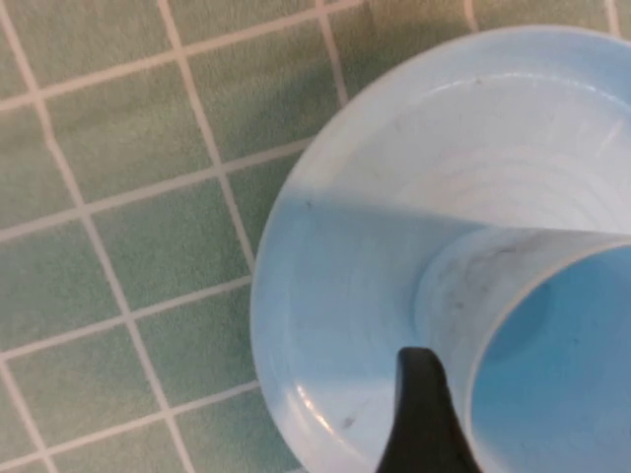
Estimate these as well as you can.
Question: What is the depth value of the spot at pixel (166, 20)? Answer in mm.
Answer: 217 millimeters

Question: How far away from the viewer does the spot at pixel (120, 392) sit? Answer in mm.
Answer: 238 millimeters

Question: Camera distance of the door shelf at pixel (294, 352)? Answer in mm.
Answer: There isn't a door shelf in this view.

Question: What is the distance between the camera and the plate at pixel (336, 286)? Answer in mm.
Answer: 230 millimeters

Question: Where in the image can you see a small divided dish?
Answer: This image doesn't seem to have a small divided dish in it.

